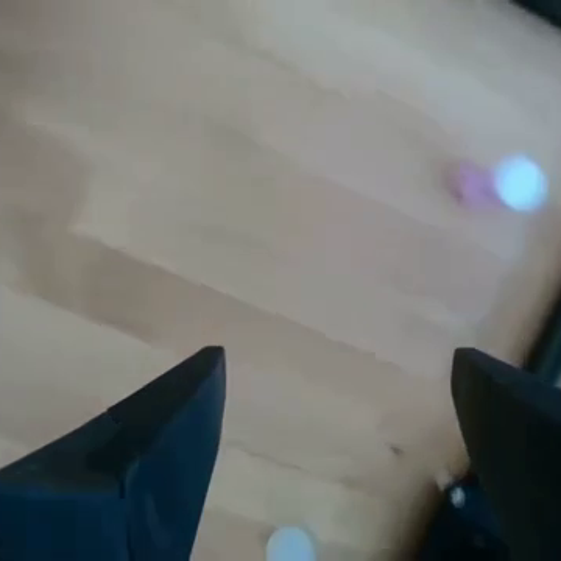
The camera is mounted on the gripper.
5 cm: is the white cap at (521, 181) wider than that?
no
